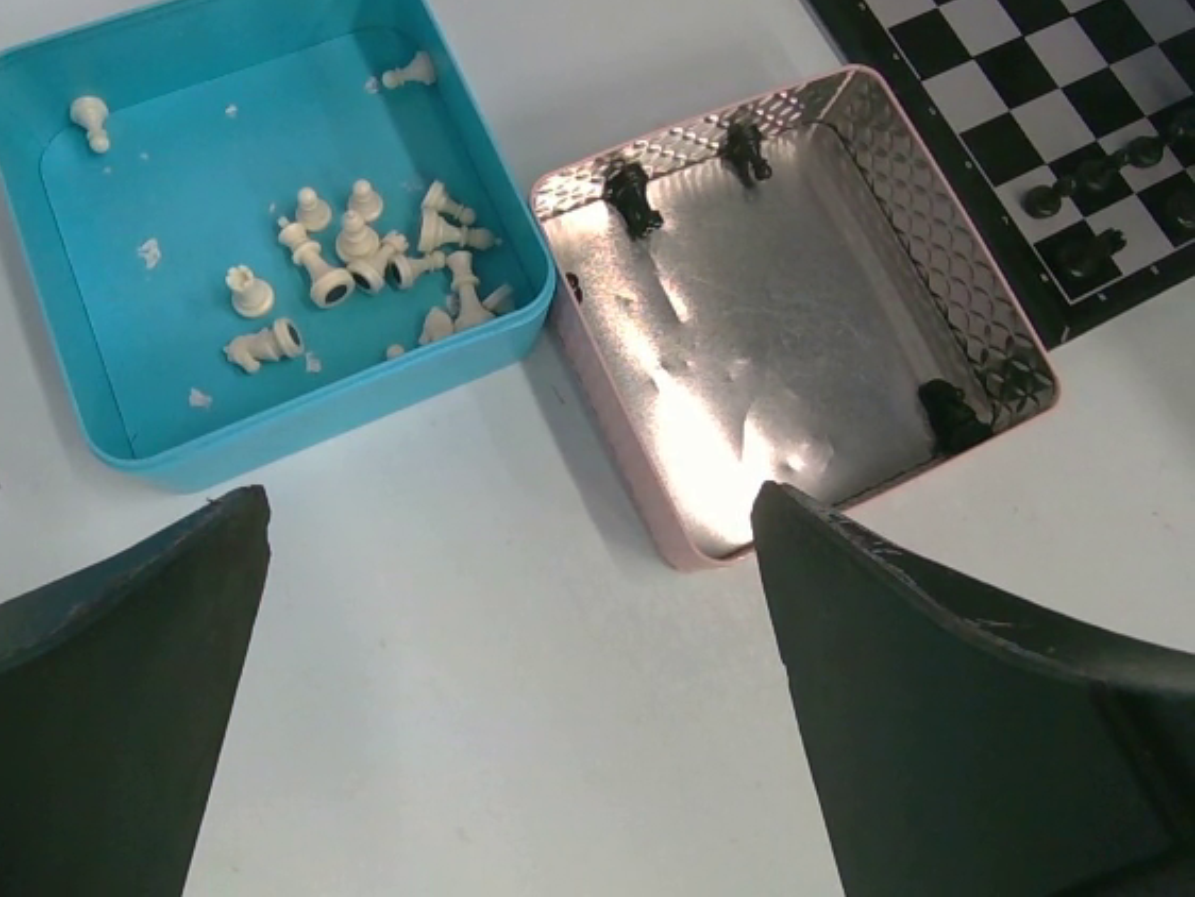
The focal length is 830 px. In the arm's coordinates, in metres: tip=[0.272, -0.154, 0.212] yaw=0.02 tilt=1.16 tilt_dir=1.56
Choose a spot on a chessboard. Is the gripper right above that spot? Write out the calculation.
Chessboard: at (1021, 5)
Where the gripper would land: (487, 571)
Gap right in the picture ≈ 0.269 m
Gap up in the picture ≈ 0.277 m
Picture right, in the arm's axes = (cos(yaw), sin(yaw)) = (cos(0.02), sin(0.02)) = (1.000, 0.020)
Picture up, in the arm's axes = (-sin(yaw), cos(yaw)) = (-0.020, 1.000)
Move = gap right · picture right + gap up · picture up = 0.269 · (1.000, 0.020) + 0.277 · (-0.020, 1.000) = (0.263, 0.282) m
Goal = tip + move = (0.272, -0.154) + (0.263, 0.282) = (0.535, 0.128) m
Distance to move = √(0.263² + 0.282²) = 0.386 m
Lined up (within 0.02 m)? 0.386 ≥ 0.02, so no
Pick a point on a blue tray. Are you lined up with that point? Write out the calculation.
Blue tray: at (232, 83)
Where the gripper would land: (487, 571)
Gap right in the picture ≈ -0.121 m
Gap up in the picture ≈ 0.224 m
Picture right, in the arm's axes = (cos(yaw), sin(yaw)) = (cos(0.02), sin(0.02)) = (1.000, 0.020)
Picture up, in the arm's axes = (-sin(yaw), cos(yaw)) = (-0.020, 1.000)
Move = gap right · picture right + gap up · picture up = -0.121 · (1.000, 0.020) + 0.224 · (-0.020, 1.000) = (-0.125, 0.222) m
Goal = tip + move = (0.272, -0.154) + (-0.125, 0.222) = (0.147, 0.068) m
Distance to move = √((-0.125)² + 0.222²) = 0.255 m
Lined up (within 0.02 m)? 0.255 ≥ 0.02, so no
